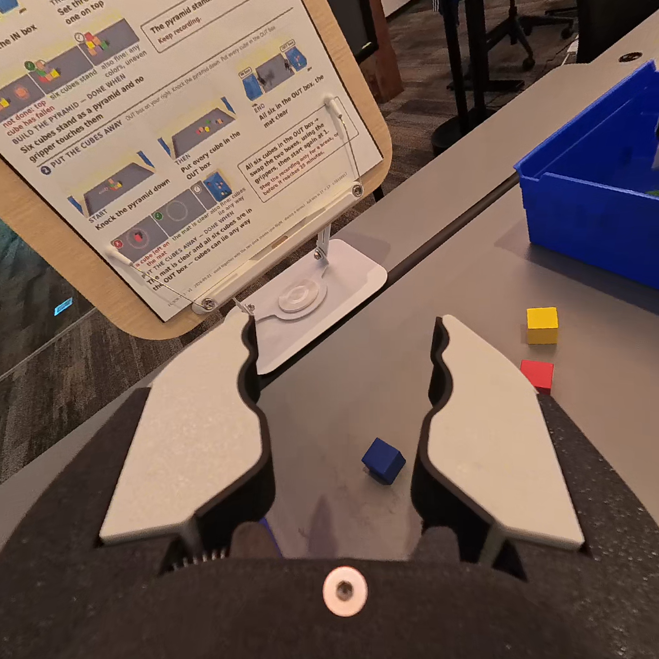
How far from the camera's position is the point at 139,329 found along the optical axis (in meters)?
0.353

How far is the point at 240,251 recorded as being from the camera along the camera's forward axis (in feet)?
1.194

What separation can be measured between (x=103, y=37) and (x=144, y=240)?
0.154m

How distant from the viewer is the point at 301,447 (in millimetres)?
375

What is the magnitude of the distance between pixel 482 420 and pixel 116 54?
38.6cm

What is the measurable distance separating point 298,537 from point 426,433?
0.967 feet

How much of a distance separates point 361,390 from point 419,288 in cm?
15.4

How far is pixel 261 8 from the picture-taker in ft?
1.084

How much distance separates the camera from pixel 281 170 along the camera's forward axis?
36.4 cm

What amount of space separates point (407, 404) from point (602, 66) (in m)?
0.708

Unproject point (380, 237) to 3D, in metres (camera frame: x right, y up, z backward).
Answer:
(0.080, 0.139, -0.552)

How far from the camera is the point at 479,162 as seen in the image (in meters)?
0.573

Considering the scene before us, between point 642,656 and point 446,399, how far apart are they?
0.051m

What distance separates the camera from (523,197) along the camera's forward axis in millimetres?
380

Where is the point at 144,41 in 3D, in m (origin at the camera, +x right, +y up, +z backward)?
(-0.149, 0.232, -0.309)

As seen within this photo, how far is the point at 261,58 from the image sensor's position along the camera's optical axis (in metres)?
0.339

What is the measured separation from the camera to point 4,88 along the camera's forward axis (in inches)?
11.33

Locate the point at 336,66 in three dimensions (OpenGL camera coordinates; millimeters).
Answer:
(9, 257, -363)
